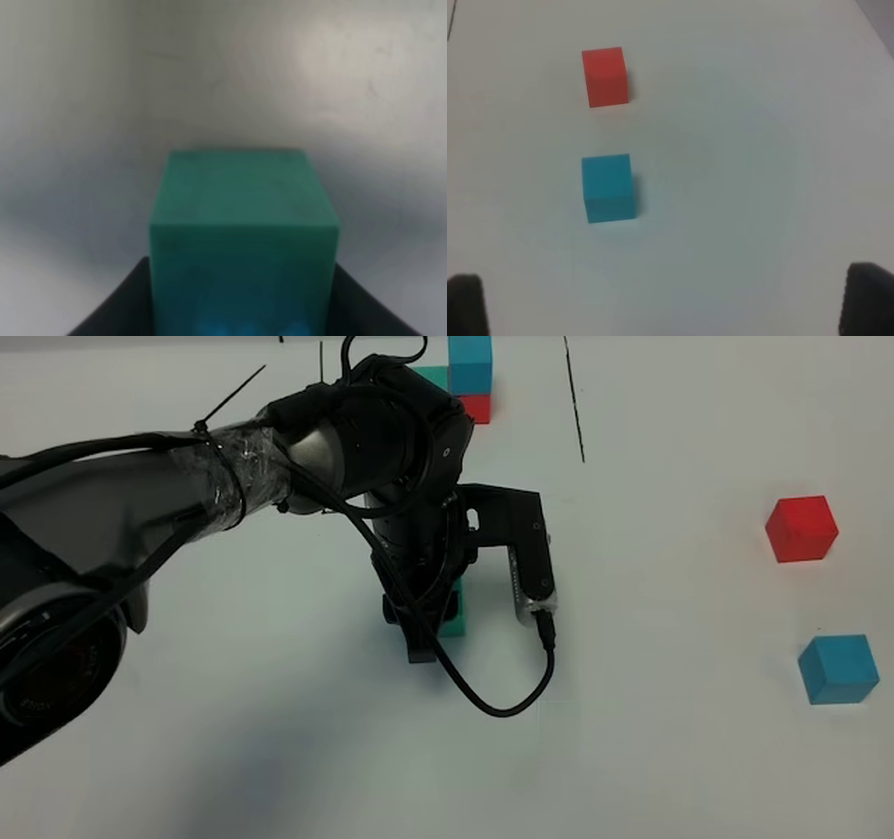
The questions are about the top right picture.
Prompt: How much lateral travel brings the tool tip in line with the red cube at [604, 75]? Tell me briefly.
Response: About 0.028 m left, I think.

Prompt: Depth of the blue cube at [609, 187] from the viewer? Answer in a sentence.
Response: The blue cube at [609, 187] sits about 0.397 m away.

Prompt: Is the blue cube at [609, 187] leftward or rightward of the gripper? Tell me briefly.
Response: Easy: left.

